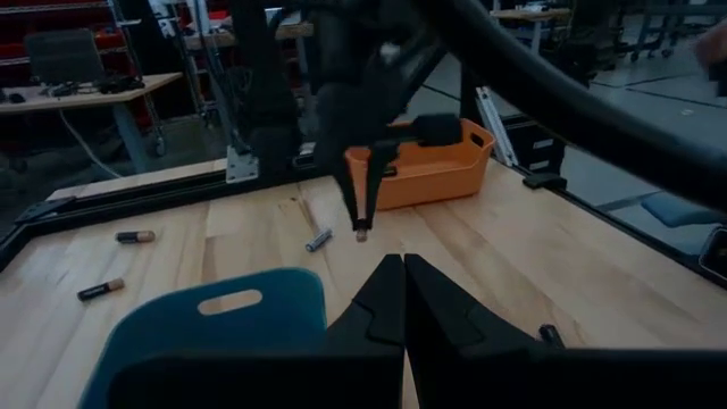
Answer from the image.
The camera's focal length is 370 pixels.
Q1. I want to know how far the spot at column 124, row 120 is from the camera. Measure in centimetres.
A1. 240.7 centimetres

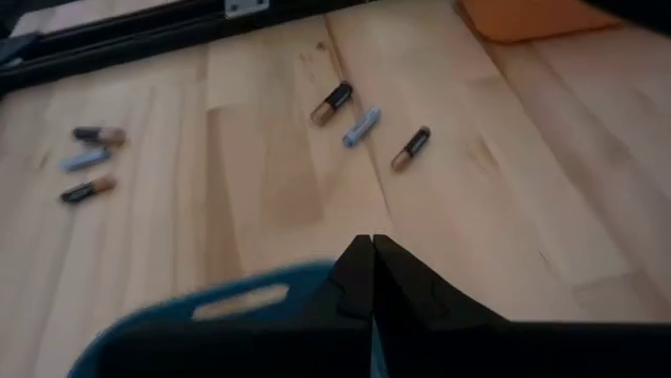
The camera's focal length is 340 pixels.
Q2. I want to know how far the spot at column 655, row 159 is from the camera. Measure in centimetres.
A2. 24.3 centimetres

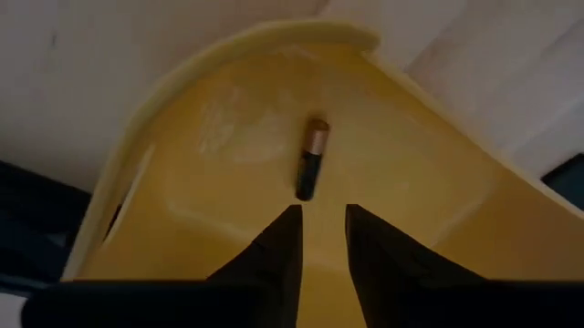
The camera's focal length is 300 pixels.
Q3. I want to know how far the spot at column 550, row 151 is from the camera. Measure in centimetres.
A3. 17.6 centimetres

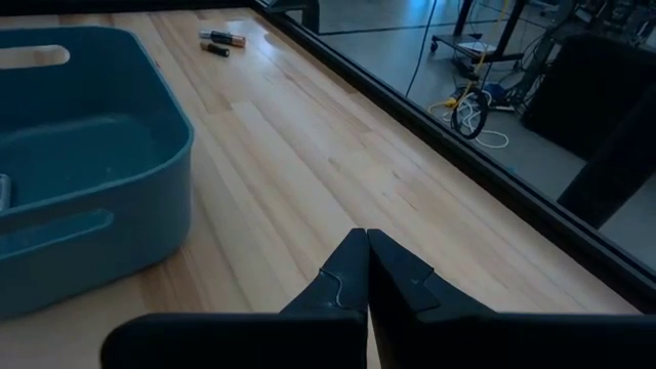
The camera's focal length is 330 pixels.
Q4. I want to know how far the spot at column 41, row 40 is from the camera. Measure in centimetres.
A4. 25.2 centimetres

